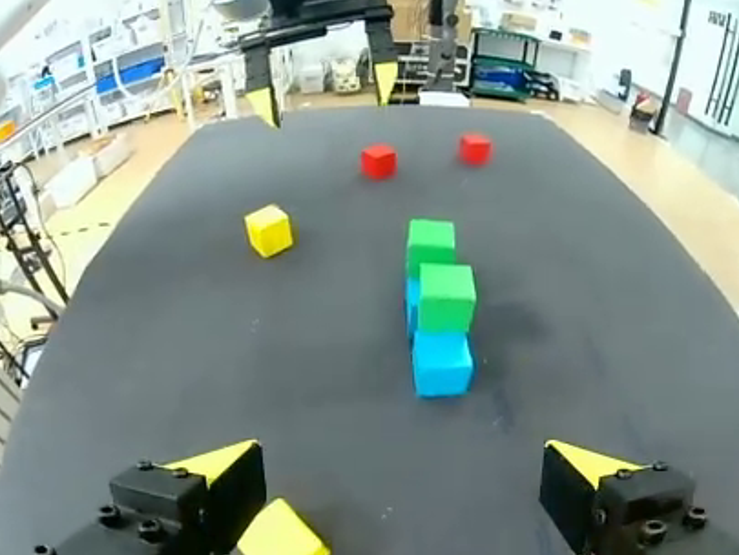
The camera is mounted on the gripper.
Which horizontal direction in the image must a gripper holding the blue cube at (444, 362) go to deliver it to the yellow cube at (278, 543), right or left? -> left
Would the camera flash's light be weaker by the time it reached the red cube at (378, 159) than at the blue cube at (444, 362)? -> yes
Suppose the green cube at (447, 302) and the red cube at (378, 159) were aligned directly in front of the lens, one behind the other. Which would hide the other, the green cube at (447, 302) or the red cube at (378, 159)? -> the green cube
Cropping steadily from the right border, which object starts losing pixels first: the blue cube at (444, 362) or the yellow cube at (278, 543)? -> the blue cube
